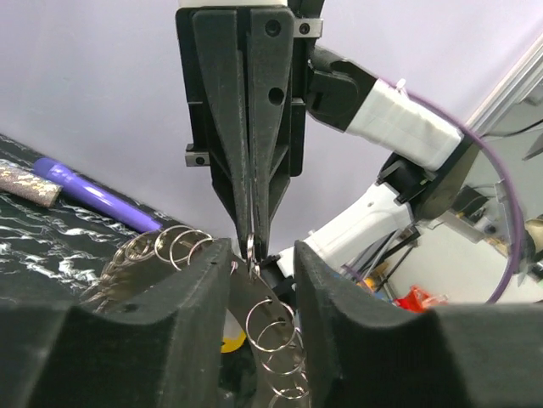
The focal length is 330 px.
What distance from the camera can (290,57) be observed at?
0.168 metres

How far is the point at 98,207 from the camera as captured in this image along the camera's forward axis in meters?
0.597

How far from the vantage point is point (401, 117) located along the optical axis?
1.153 ft

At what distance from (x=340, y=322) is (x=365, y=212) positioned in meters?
0.417

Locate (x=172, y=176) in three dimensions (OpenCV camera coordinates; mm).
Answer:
(-198, -65, 712)

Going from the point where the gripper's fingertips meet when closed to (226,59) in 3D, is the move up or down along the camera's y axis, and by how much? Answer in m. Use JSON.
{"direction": "up", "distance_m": 0.092}

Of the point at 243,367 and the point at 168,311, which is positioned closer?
the point at 168,311

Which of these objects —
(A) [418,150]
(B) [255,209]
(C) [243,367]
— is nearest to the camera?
(B) [255,209]

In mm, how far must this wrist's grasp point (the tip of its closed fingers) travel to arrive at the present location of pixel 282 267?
337

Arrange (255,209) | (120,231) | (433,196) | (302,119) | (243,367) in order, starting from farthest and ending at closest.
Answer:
(120,231)
(243,367)
(433,196)
(302,119)
(255,209)

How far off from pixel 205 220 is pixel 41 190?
0.327 m

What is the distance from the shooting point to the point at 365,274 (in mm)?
800

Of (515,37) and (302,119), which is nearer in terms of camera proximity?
(302,119)

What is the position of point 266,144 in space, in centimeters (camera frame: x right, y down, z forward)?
(0.1, -3.1, 16.7)

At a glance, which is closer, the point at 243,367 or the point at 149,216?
the point at 243,367

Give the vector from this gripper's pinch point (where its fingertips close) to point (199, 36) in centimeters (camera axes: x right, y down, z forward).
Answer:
(-3.0, -10.1, 1.3)

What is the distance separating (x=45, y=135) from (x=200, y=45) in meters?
0.661

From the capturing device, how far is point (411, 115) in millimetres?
354

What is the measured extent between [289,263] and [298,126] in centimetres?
30.1

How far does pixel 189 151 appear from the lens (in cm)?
22.5

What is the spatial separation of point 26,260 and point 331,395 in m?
0.499

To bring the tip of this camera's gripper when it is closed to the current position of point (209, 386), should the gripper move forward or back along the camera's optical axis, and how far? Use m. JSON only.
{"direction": "back", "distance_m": 0.046}

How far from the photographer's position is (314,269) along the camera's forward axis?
0.348ft

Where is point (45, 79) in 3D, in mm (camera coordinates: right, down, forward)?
(-421, -243, 628)

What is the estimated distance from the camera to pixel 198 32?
161mm

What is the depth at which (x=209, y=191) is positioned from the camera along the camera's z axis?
730 mm

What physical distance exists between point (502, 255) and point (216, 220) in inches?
97.06
